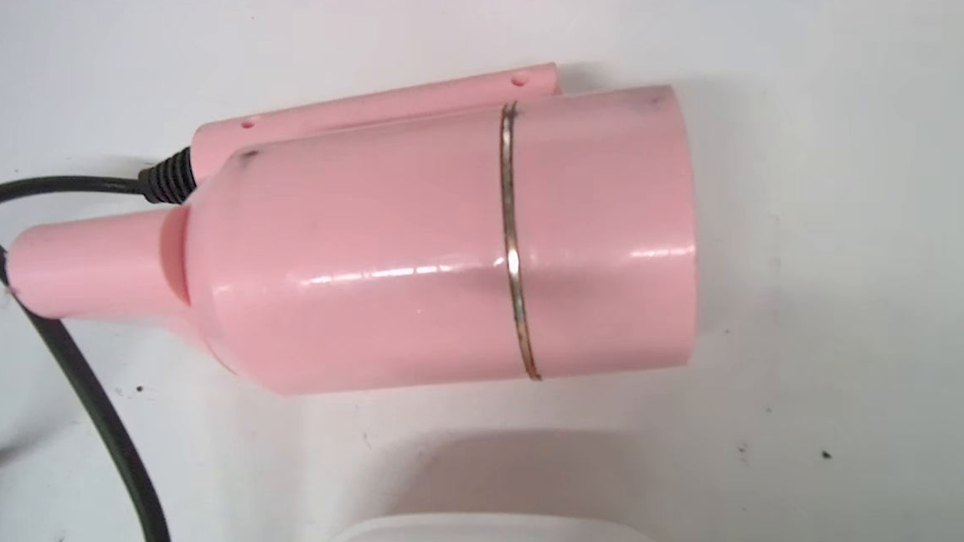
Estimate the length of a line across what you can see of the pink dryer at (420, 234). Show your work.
Real span ≈ 15.5 cm
Opposite edges: (9, 278), (693, 206)
Span in the image = √((693 - 9)² + (278 - 206)²) = 688 px
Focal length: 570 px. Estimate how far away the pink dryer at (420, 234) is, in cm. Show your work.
Depth = focal length × real span / span in the image = 570 × 15.5 / 688 = 12.8 cm
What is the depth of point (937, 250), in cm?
17.2
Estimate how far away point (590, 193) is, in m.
0.119
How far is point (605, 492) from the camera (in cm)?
15.8
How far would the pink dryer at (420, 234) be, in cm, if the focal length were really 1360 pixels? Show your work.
Depth = focal length × real span / span in the image = 1360 × 15.5 / 688 = 30.6 cm
